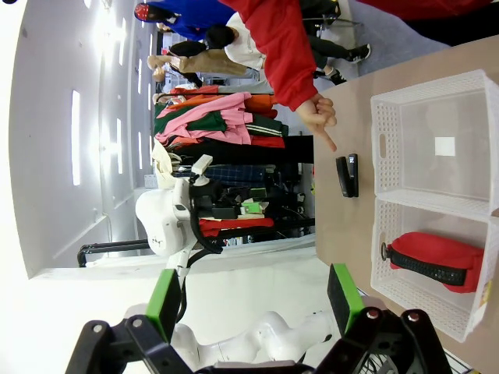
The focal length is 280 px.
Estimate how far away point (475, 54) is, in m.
0.327
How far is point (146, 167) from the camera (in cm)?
555.1
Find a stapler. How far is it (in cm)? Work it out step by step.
Pixel: (348, 176)
Endpoints: (337, 175), (358, 175)
Apparent size = 358 - 337 = 21 px
Real size: about 5.8 cm
Depth = focal length * real size / apparent size = 280 * 5.8 / 21 = 77.3 cm
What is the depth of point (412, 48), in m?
1.342
